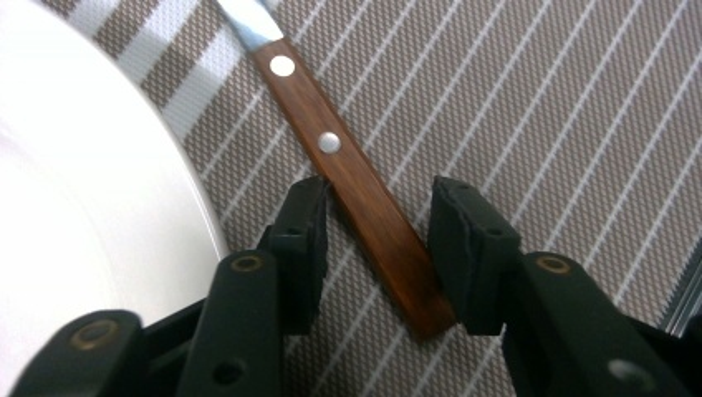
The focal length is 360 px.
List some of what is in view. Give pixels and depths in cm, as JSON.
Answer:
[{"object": "white plate", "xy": [75, 191], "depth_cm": 7.9}, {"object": "striped placemat", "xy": [528, 106], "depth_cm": 11.4}]

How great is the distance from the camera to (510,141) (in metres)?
0.113

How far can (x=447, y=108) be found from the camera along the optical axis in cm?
11.4

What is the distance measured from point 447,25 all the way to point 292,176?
2.75 inches

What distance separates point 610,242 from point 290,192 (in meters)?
0.099

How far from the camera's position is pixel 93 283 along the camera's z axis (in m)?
0.102

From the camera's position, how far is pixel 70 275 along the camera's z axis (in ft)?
0.338

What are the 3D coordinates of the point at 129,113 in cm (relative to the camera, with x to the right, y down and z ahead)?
(-4.7, -1.8, 7.6)

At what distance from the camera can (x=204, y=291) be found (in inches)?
2.79

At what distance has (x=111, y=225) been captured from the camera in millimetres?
78

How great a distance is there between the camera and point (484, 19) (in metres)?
0.116

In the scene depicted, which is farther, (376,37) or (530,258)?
(376,37)

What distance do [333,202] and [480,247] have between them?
0.146 feet

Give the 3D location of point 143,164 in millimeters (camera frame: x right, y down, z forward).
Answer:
(-44, -7, 76)

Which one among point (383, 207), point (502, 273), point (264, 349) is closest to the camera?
point (264, 349)

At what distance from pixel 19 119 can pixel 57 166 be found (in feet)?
0.044

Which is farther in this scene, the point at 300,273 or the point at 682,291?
the point at 682,291

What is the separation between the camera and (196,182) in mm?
76
